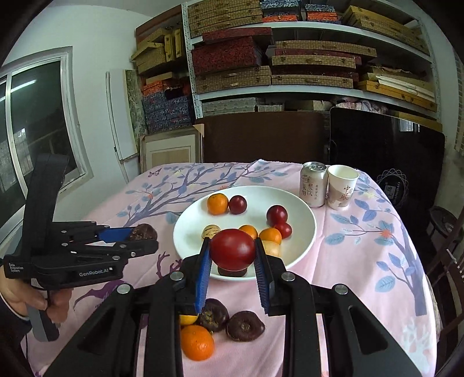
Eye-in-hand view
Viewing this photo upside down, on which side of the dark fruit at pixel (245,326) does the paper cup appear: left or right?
Left.
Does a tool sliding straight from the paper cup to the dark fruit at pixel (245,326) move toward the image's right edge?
No.
